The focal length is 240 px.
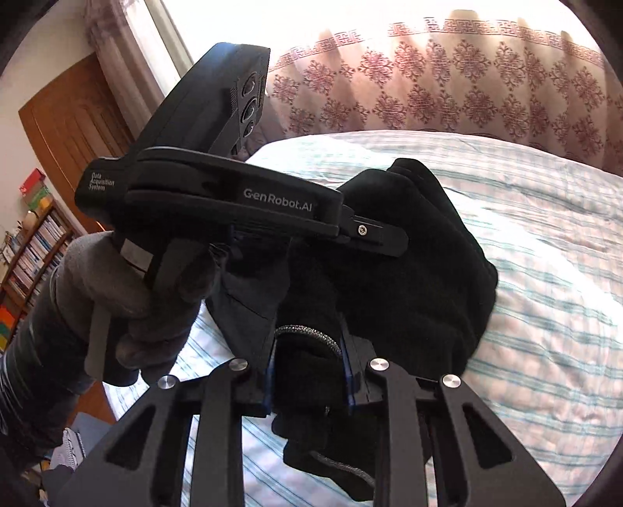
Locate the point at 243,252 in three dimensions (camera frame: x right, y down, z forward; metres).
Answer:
(-0.094, -0.008, 0.336)

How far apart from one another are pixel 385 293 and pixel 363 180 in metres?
0.07

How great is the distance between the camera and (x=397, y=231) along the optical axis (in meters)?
0.13

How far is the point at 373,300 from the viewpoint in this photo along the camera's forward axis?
137mm

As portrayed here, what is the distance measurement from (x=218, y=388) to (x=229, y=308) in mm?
237

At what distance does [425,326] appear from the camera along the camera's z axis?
129 millimetres

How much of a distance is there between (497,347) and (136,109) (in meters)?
2.05

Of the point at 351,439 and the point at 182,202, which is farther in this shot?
the point at 351,439

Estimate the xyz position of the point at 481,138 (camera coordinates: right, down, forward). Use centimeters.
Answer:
(37.3, -25.7, 36.9)

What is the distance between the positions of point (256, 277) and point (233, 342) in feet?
0.33

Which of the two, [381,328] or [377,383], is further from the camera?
[381,328]

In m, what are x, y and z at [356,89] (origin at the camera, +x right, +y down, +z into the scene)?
(0.161, -0.564, 0.648)

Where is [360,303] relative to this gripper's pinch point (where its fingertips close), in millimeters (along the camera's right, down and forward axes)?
(29, -10, 8)

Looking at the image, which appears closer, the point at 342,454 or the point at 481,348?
the point at 342,454

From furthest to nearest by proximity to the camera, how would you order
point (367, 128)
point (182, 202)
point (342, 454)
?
point (367, 128), point (342, 454), point (182, 202)

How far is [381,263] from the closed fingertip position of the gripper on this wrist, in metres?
0.05

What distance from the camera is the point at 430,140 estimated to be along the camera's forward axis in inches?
16.93

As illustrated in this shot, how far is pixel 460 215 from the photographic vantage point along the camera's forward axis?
0.30 metres

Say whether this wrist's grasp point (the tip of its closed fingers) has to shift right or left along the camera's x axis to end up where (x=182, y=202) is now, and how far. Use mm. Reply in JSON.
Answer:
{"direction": "left", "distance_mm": 39}

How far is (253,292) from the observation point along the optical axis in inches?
11.96

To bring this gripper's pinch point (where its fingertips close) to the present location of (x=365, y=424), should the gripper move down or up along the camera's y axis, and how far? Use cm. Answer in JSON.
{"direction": "down", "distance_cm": 5.7}

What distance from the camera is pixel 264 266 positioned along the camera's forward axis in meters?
0.33

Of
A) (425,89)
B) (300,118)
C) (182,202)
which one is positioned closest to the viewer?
(182,202)

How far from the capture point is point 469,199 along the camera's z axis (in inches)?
12.36

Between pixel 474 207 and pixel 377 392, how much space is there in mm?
351

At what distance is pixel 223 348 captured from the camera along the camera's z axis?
0.30 meters

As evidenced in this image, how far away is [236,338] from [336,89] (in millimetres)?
859
